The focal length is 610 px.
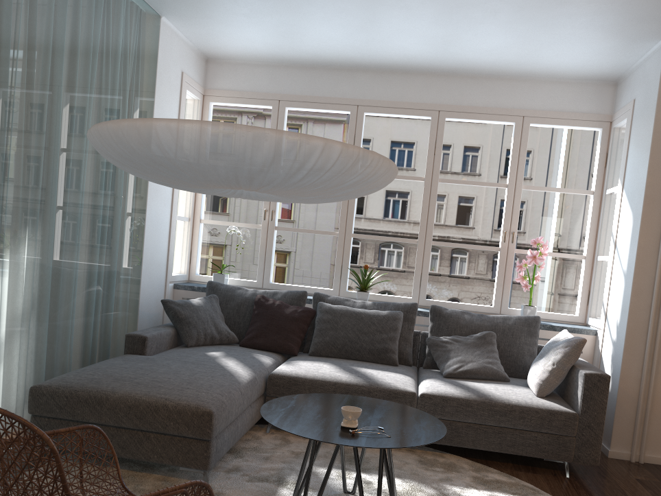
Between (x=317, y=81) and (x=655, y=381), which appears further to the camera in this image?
(x=317, y=81)

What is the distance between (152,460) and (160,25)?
3.16 meters

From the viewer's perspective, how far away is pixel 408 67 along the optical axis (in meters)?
5.16

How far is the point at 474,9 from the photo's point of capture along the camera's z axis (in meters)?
3.89

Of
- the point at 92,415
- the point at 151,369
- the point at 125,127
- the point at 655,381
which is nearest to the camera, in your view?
the point at 125,127

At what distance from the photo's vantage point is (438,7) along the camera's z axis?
3908 millimetres

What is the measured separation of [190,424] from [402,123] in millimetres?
60089

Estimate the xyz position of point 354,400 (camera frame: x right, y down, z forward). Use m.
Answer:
(0.12, 0.77, 3.03)

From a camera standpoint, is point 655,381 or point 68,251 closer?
point 68,251

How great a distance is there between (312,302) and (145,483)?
2.37 meters

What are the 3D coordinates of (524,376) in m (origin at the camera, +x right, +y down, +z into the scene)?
(1.41, 0.93, 4.34)

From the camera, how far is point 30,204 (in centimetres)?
321

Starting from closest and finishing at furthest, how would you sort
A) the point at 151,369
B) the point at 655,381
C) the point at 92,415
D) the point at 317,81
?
the point at 92,415
the point at 151,369
the point at 655,381
the point at 317,81

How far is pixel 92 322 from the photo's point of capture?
12.8 feet

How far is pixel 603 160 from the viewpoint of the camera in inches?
197

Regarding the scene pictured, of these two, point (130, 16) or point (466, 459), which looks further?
point (130, 16)

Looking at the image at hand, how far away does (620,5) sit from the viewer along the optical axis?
3631mm

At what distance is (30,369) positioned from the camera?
10.8 feet

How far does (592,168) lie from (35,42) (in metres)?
54.2

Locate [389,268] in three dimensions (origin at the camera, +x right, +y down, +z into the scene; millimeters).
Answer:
(5906, 2066, 60396)

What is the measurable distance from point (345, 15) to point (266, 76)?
4.58 feet

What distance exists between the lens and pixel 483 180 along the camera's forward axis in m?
57.7

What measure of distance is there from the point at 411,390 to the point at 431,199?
78.3 inches
